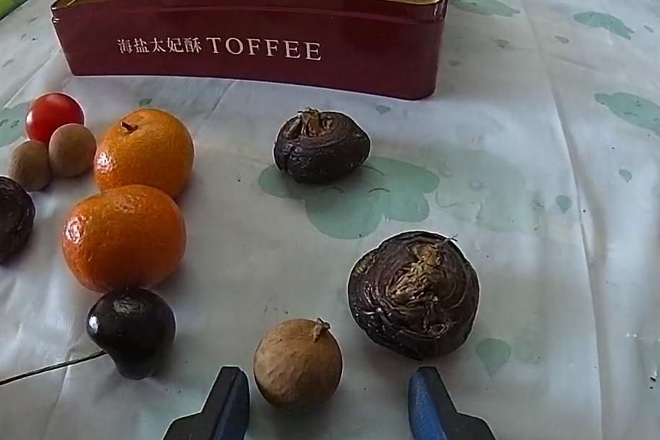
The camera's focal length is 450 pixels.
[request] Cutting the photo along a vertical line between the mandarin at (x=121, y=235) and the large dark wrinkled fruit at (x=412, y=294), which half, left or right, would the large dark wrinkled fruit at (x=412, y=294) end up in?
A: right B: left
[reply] A
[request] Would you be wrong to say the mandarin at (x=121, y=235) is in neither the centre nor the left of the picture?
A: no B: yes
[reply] B
